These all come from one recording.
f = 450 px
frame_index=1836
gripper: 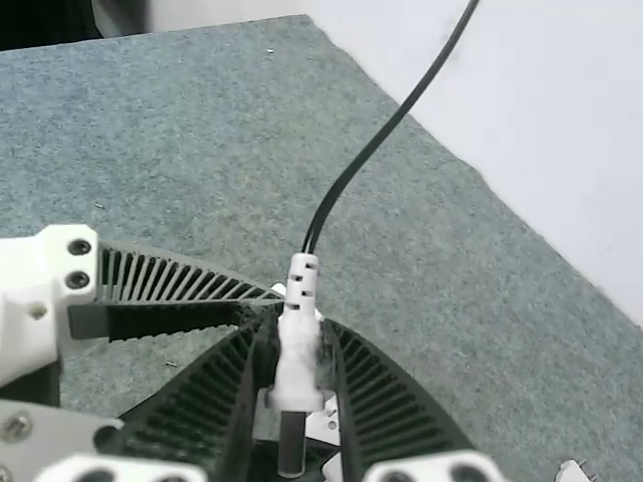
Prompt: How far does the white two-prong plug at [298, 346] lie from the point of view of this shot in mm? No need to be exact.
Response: 129 millimeters

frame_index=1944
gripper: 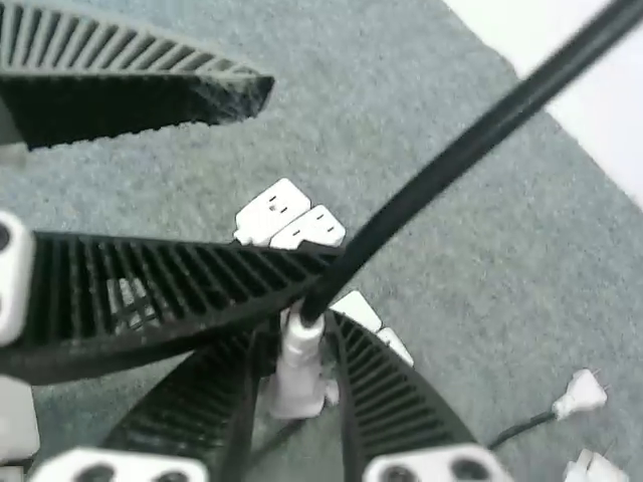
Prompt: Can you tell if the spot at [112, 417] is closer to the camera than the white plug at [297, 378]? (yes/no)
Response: no

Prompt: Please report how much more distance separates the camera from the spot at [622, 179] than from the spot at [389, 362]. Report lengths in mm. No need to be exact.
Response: 310 millimeters

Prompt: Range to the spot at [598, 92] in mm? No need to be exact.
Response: 401 millimeters

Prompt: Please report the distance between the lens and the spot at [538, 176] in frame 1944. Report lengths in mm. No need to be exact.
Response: 405 millimeters

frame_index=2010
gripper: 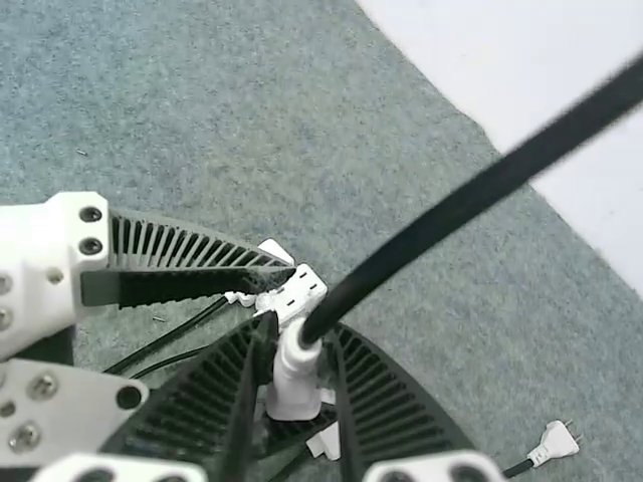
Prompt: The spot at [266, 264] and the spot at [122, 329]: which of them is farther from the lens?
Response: the spot at [122, 329]

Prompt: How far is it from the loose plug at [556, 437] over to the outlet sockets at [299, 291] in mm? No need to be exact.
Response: 211 millimeters

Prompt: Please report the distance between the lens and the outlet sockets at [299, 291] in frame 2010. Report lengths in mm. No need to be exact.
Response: 331 millimeters

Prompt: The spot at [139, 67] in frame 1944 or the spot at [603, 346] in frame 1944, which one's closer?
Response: the spot at [139, 67] in frame 1944

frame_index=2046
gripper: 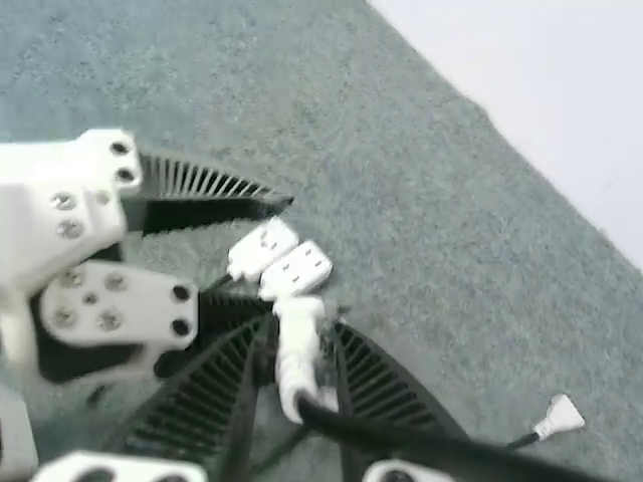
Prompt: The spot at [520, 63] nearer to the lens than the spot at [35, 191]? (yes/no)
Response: no

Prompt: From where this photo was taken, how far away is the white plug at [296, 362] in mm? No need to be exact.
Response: 110 millimeters

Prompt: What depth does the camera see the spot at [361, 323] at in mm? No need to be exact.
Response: 339 millimeters

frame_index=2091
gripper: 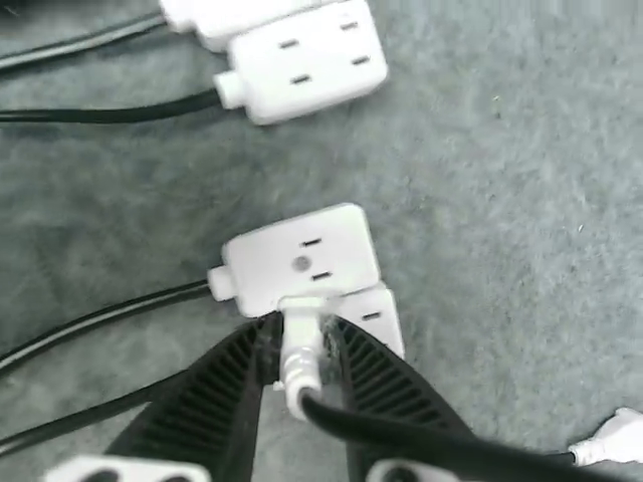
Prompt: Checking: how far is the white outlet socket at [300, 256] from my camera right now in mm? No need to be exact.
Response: 152 millimeters

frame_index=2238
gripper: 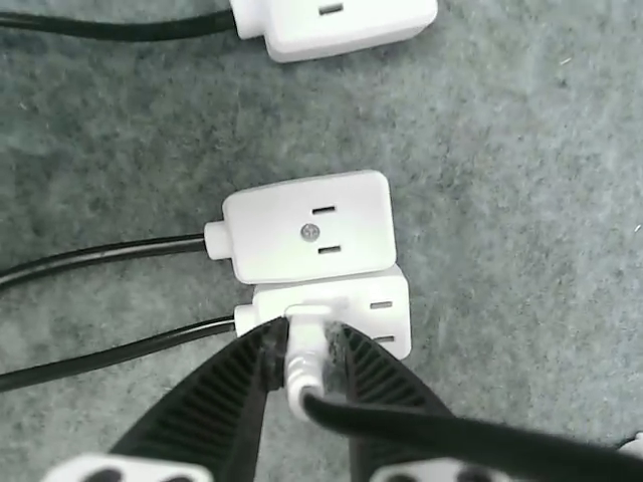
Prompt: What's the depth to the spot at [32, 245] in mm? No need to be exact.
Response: 130 millimeters

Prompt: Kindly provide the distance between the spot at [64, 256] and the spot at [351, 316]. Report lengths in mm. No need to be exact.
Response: 86 millimeters

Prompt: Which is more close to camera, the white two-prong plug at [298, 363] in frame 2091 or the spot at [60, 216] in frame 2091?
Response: the white two-prong plug at [298, 363] in frame 2091

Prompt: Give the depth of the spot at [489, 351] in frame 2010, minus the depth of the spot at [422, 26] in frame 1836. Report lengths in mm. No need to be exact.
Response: -139 millimeters

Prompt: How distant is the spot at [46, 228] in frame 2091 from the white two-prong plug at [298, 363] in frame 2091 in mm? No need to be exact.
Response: 98 millimeters

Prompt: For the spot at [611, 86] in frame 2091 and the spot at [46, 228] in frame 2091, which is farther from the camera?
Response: the spot at [611, 86] in frame 2091

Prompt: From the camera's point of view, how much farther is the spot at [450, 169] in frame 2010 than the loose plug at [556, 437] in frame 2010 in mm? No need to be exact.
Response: 134 millimeters

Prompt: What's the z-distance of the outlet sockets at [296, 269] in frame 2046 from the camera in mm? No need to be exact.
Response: 329 millimeters

